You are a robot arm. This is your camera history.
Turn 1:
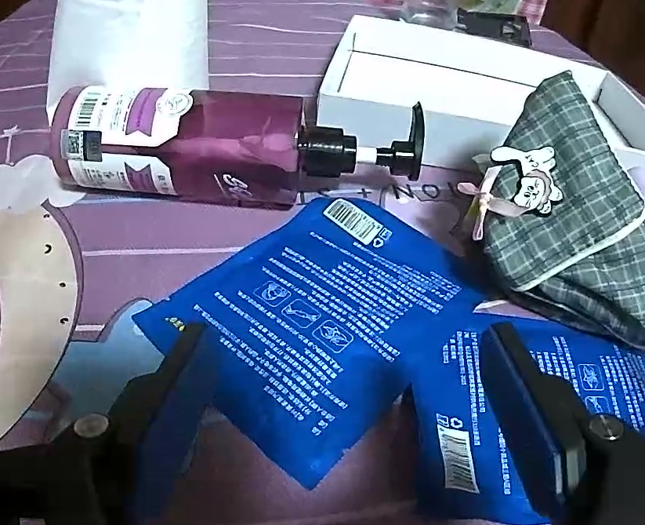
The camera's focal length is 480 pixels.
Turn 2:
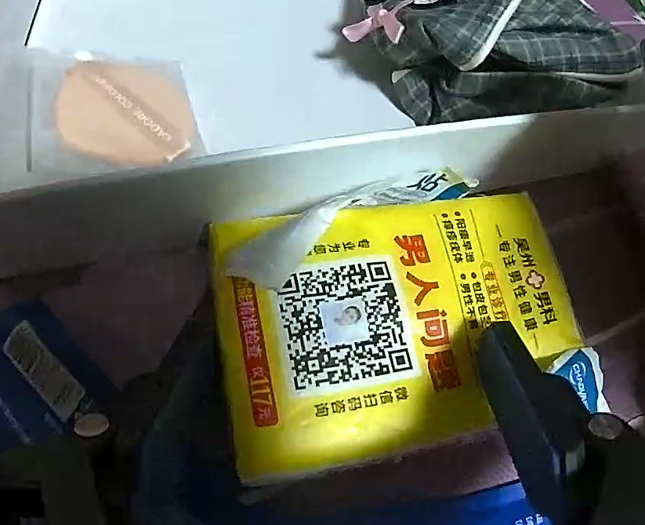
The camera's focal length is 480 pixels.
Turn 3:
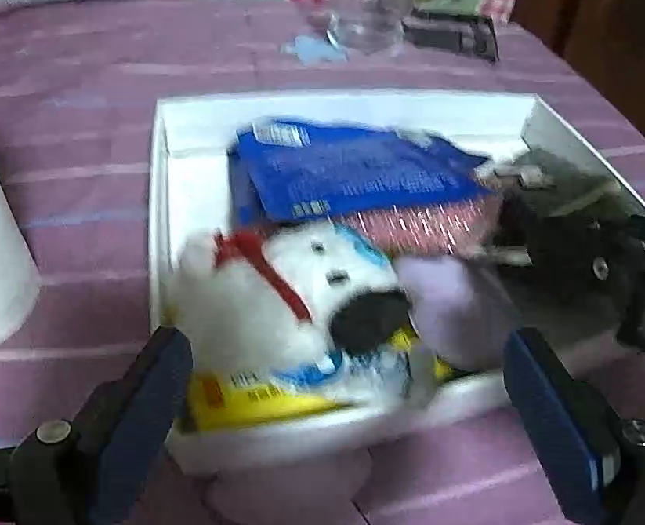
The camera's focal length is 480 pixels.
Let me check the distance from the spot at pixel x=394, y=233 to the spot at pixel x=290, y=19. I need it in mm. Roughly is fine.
367 millimeters.

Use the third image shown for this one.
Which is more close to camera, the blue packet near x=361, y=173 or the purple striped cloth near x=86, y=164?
The blue packet.

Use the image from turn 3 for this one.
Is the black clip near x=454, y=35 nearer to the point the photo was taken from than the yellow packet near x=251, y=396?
Nope.

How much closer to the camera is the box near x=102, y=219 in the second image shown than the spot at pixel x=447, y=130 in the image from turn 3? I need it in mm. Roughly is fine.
193 millimeters.

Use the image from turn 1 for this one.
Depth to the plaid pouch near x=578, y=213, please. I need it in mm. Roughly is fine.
176 millimeters.

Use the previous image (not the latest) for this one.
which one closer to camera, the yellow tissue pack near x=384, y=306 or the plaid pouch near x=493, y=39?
The yellow tissue pack.

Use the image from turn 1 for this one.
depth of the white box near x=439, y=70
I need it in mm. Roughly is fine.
412 millimeters.

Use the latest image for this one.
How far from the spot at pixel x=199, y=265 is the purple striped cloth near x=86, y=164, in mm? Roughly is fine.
173 millimeters.

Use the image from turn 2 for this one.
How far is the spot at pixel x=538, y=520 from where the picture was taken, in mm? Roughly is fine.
110 millimeters.

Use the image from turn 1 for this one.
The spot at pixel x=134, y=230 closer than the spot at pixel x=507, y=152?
Nope.

